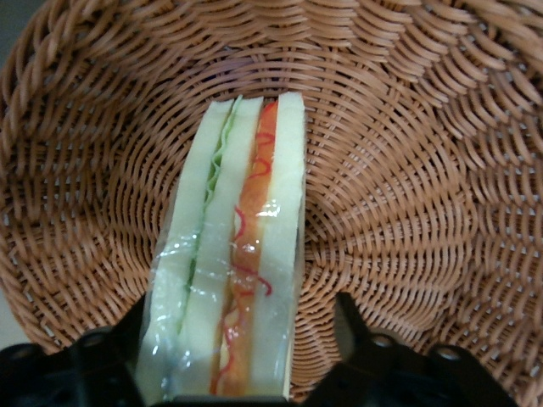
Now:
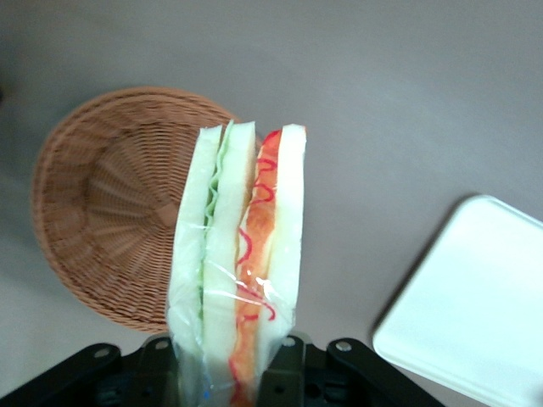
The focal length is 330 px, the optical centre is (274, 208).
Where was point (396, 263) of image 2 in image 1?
out of view
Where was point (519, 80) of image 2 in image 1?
out of view
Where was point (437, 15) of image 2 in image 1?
out of view
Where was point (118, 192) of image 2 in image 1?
hidden
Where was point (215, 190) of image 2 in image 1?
moved
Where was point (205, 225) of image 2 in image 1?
moved
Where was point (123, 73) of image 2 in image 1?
out of view
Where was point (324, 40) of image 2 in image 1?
out of view
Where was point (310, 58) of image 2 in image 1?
out of view
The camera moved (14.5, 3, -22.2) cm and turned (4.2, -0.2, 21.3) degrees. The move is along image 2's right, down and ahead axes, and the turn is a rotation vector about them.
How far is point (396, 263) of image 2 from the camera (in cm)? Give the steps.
In image 1: out of view, so can't triangulate
Depth ≈ 44.3 cm
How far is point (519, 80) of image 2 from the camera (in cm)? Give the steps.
In image 1: out of view, so can't triangulate
Depth ≈ 38.1 cm
